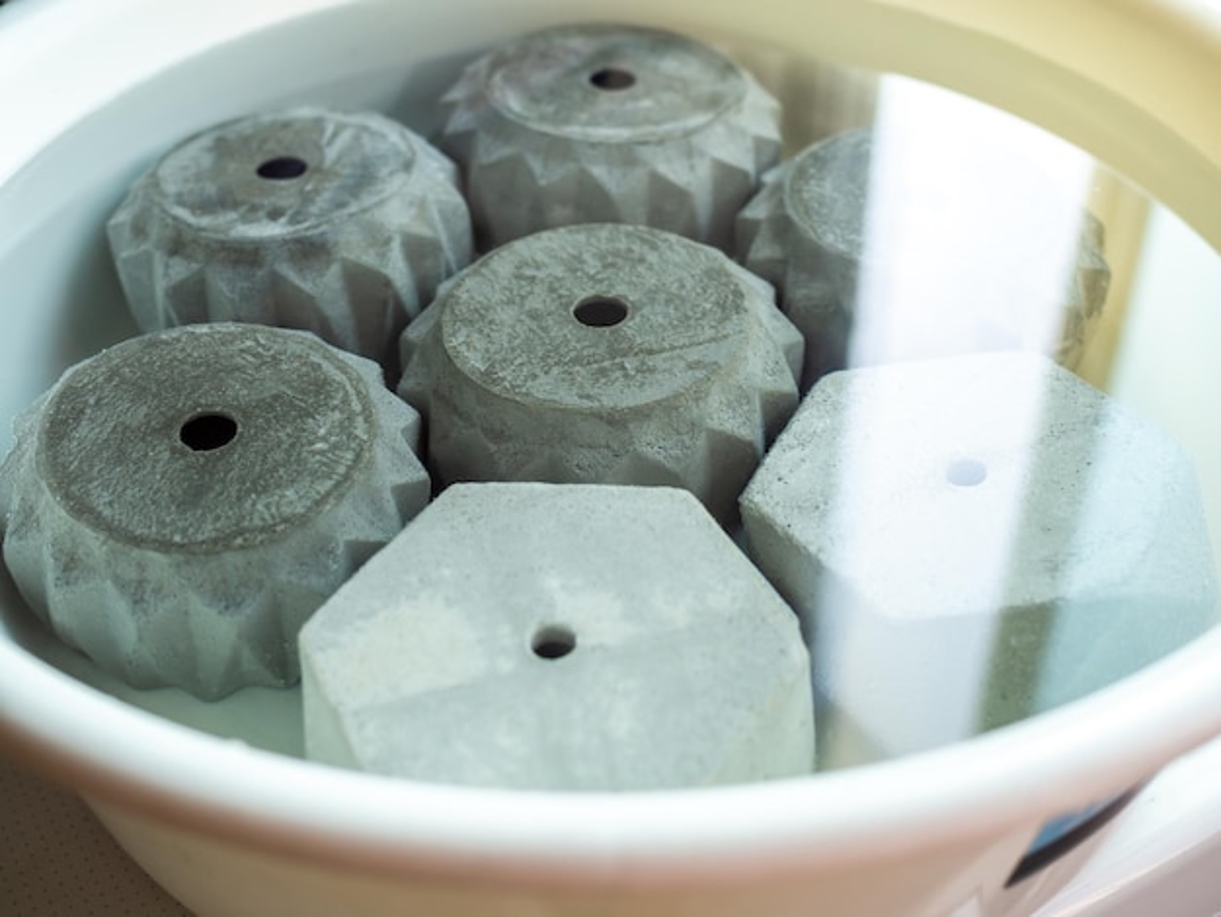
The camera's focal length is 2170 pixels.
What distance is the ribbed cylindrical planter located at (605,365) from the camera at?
19.9 inches
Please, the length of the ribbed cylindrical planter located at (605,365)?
3.6 inches
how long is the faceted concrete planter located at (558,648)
4.0 inches
